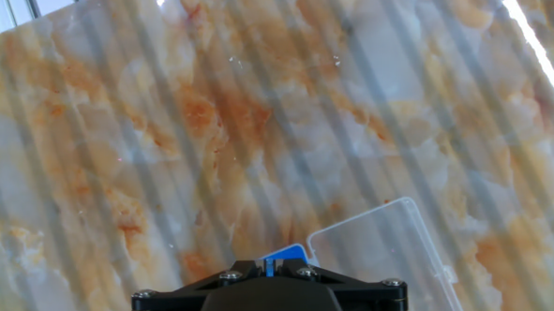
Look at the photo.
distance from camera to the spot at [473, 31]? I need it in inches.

about 13.9 in

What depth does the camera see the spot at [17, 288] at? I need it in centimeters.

about 33.5 cm

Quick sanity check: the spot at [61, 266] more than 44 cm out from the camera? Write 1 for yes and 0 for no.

0

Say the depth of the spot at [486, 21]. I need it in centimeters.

about 35.3 cm

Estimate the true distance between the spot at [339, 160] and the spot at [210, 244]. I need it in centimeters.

about 12.3 cm

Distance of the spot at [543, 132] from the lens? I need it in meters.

about 0.338 m

